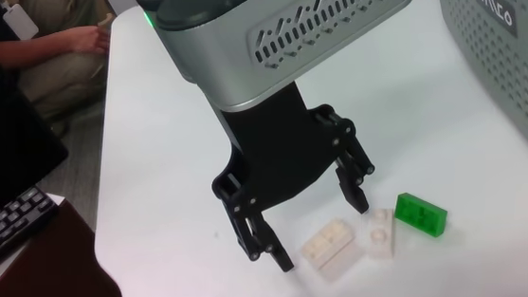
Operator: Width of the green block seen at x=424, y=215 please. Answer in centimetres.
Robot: about 1.7 centimetres
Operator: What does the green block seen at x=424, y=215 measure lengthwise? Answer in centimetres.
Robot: about 3.3 centimetres
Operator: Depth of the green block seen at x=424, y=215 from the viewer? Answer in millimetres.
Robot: about 363 millimetres
